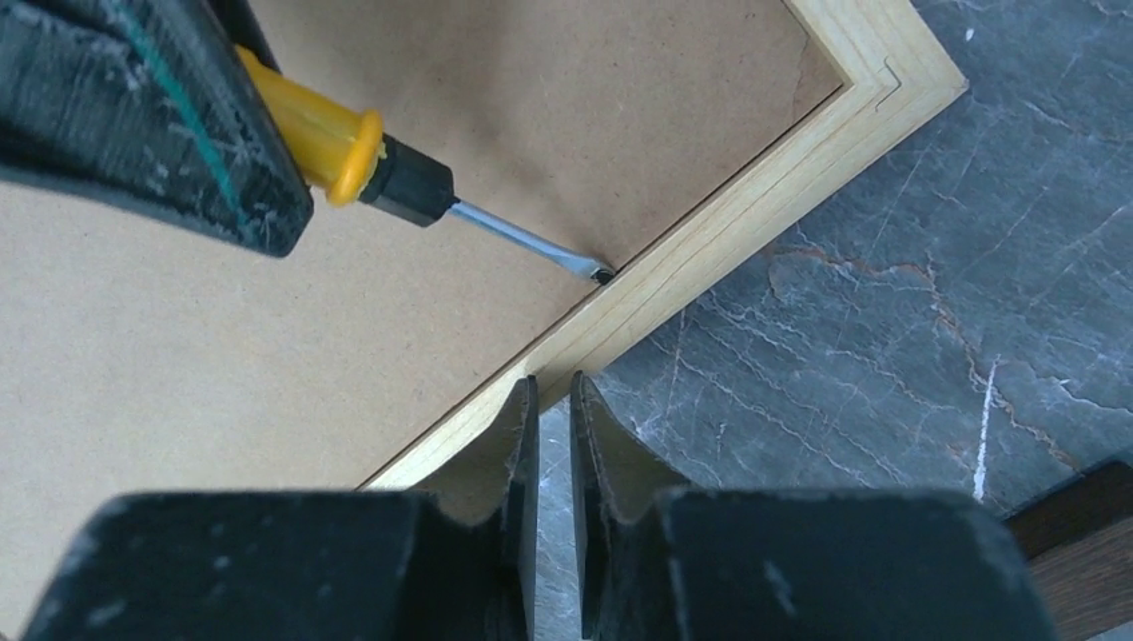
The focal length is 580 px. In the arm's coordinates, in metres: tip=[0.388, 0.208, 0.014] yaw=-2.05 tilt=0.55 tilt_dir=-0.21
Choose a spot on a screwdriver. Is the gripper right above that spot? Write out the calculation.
Screwdriver: pixel (356, 160)
Where the gripper would land: (565, 366)
Offset right in the image ≈ -0.030 m
Offset up in the image ≈ 0.060 m
Image right, in the arm's axes = (cos(yaw), sin(yaw)) = (cos(-2.05), sin(-2.05)) = (-0.461, -0.887)
Image up, in the arm's axes = (-sin(yaw), cos(yaw)) = (0.887, -0.461)
Move = offset right × image right + offset up × image up = -0.030 × (-0.461, -0.887) + 0.060 × (0.887, -0.461) = (0.067, -0.001) m
New position = tip + move = (0.388, 0.208) + (0.067, -0.001) = (0.455, 0.207) m
Distance to move = √(0.067² + (-0.001)²) = 0.067 m
Lined up (within 0.02 m)? 0.067 ≥ 0.02, so no
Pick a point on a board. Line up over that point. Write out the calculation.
Board: pixel (651, 126)
Where the gripper would land: (565, 366)
Offset right in the image ≈ 0.021 m
Offset up in the image ≈ 0.064 m
Image right, in the arm's axes = (cos(yaw), sin(yaw)) = (cos(-2.05), sin(-2.05)) = (-0.461, -0.887)
Image up, in the arm's axes = (-sin(yaw), cos(yaw)) = (0.887, -0.461)
Move = offset right × image right + offset up × image up = 0.021 × (-0.461, -0.887) + 0.064 × (0.887, -0.461) = (0.047, -0.048) m
New position = tip + move = (0.388, 0.208) + (0.047, -0.048) = (0.435, 0.160) m
Distance to move = √(0.047² + (-0.048)²) = 0.067 m
Lined up before the move (within 0.02 m)? 0.067 ≥ 0.02, so no
